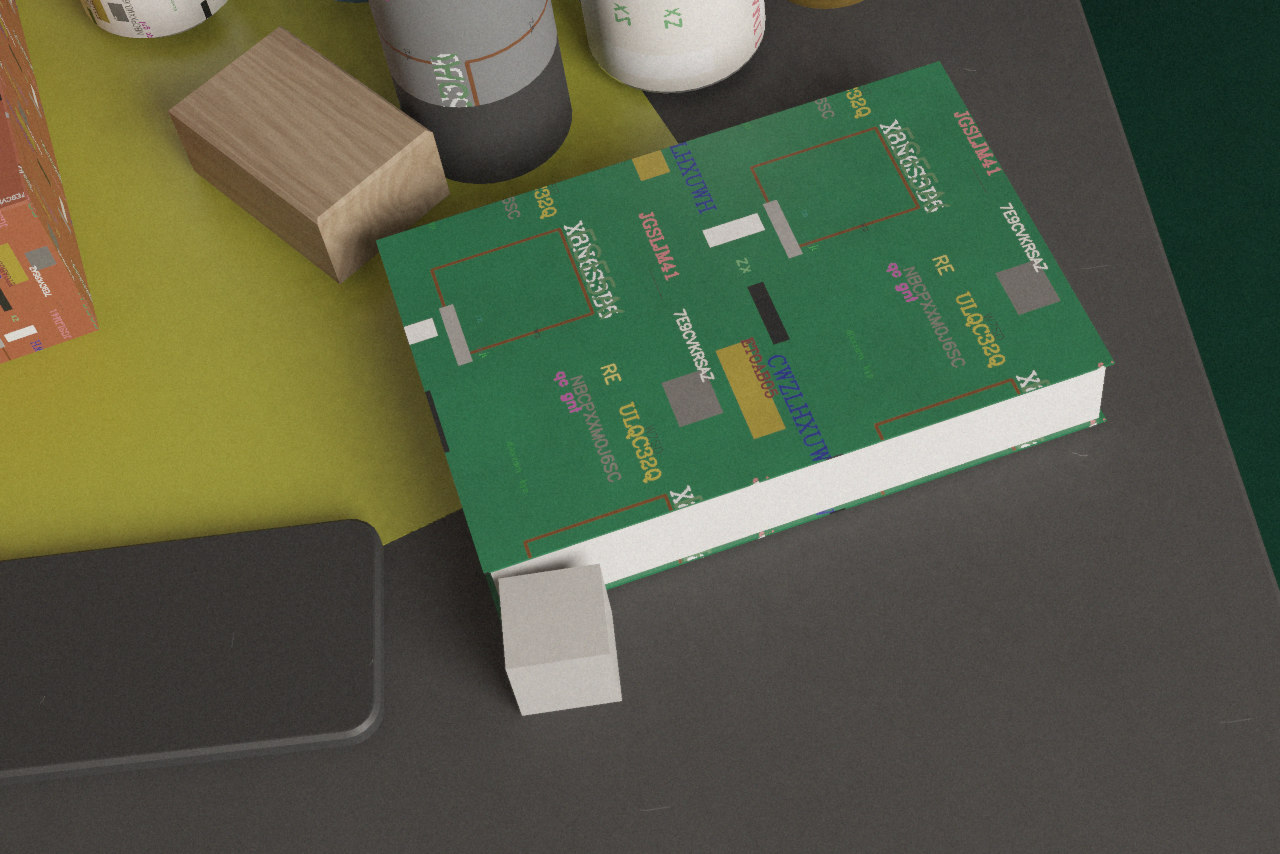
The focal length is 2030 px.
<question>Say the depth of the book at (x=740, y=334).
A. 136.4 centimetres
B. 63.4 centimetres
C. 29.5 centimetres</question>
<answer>B</answer>
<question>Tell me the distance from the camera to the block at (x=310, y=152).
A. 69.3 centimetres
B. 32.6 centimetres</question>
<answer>A</answer>
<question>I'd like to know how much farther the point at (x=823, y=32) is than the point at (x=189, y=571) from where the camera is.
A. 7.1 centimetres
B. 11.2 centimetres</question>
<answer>B</answer>
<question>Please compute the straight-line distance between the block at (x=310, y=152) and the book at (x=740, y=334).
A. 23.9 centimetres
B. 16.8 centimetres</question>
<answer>B</answer>
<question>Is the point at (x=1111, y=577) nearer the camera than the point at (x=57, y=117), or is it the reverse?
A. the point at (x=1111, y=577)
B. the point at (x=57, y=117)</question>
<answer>A</answer>
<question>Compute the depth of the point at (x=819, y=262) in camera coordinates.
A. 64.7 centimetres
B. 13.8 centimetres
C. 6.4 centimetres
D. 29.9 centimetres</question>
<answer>A</answer>
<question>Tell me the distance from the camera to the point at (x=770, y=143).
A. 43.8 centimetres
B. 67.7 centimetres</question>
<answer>B</answer>
